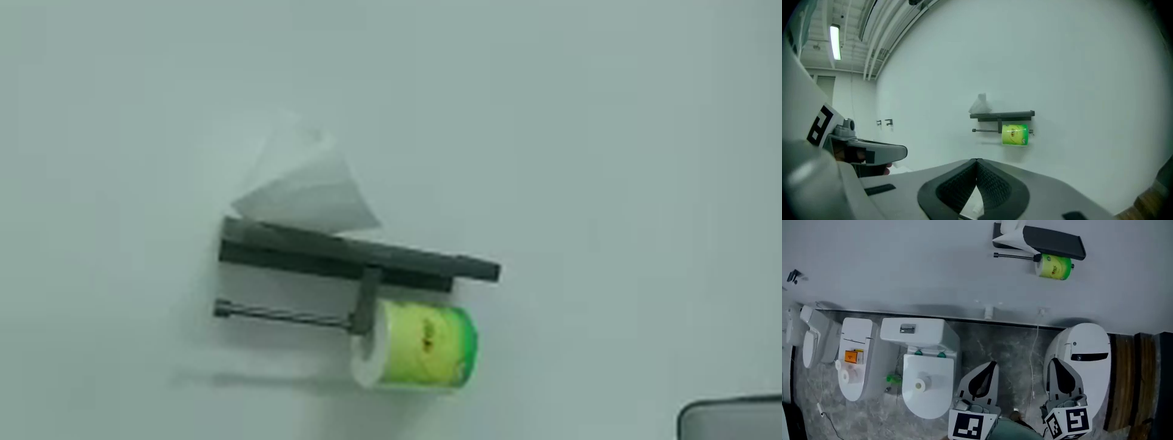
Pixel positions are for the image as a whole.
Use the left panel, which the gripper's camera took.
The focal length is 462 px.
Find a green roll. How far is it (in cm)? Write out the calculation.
Location: (421, 349)
Edges: (411, 390), (417, 304)
Size in pixels = √((417 - 411)² + (390 - 304)²) = 86 px
True size ≈ 8.5 cm
Depth = focal length × true size / size in pixels = 462 × 8.5 / 86 = 45.7 cm
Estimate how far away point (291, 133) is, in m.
0.492
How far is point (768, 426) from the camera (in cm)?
10.9
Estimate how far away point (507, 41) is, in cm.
58.0
